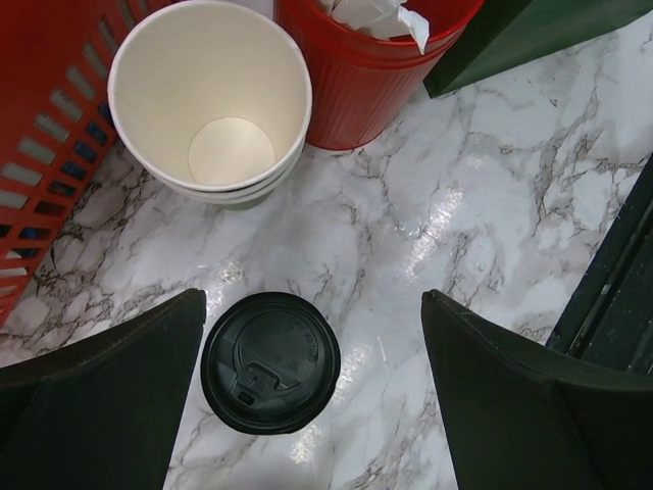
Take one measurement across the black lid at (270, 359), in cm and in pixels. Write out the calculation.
Actual size ≈ 9.3 cm
Opposite edges: (270, 293), (270, 434)
Apparent size = 434 - 293 = 141 px
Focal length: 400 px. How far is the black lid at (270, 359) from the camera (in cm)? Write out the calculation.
Distance from the camera = focal length × actual size / apparent size = 400 × 9.3 / 141 = 26.4 cm
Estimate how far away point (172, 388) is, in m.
0.119
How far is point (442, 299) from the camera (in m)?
0.131
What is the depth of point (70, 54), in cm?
19.8
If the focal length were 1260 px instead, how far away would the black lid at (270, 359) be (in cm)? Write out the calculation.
Distance from the camera = focal length × actual size / apparent size = 1260 × 9.3 / 141 = 83.1 cm
